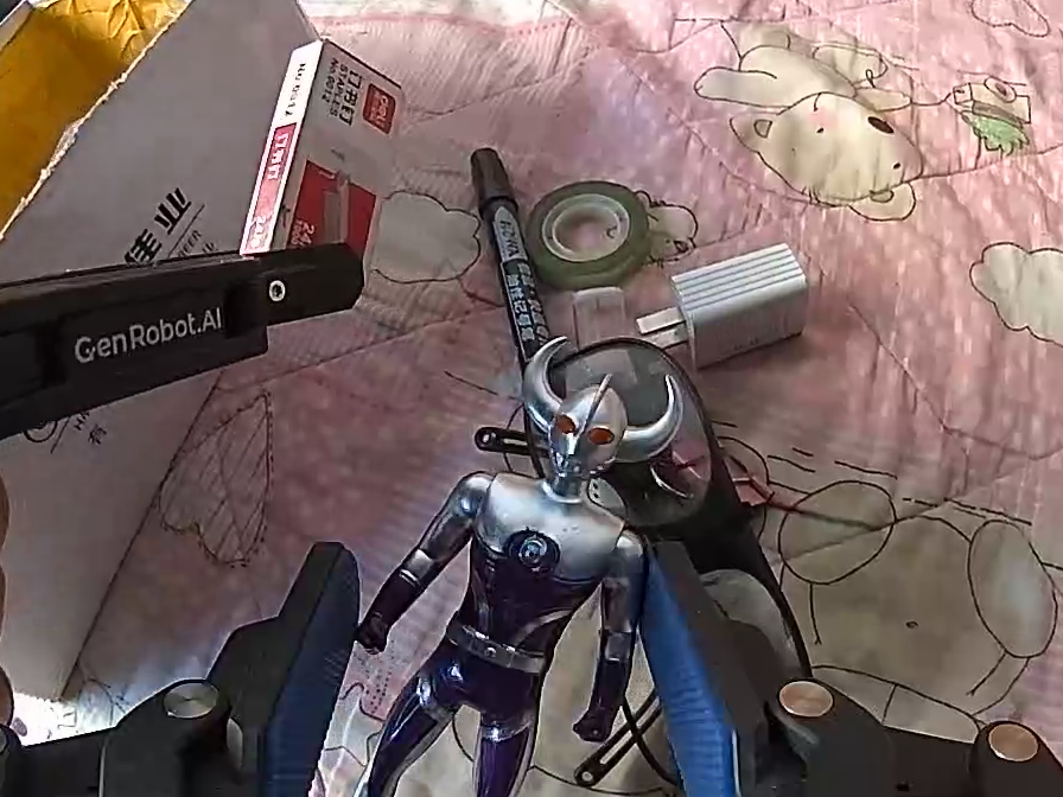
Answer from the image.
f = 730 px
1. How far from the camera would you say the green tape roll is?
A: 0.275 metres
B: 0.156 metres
A
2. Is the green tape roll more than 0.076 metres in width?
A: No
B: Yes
A
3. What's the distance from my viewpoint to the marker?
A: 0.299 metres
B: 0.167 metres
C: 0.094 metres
A
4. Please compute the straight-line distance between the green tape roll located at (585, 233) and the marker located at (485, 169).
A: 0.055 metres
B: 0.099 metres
A
